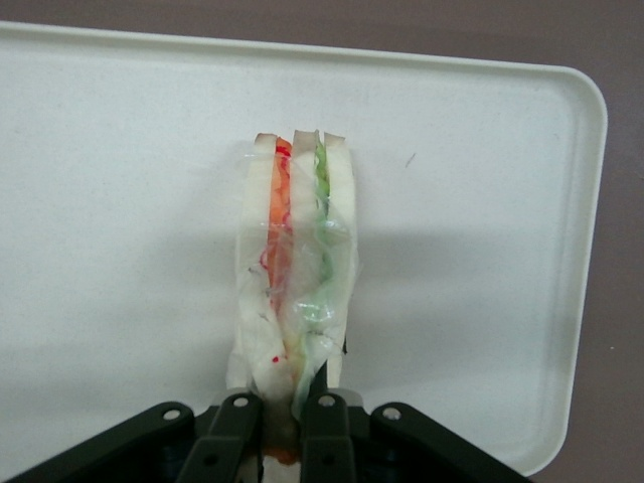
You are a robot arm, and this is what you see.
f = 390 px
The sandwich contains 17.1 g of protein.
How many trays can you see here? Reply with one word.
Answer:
One
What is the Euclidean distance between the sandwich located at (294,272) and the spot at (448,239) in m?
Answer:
The distance is about 0.133 metres.
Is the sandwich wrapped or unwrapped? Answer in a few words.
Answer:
Wrapped in clear film
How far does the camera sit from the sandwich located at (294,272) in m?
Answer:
Approximately 0.141 metres.
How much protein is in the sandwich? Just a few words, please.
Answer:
17.1 g of protein
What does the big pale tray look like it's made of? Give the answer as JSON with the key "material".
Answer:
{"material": "plastic"}
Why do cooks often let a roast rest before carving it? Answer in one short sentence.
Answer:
Resting helps the meat keep more of its juices when it is cut.
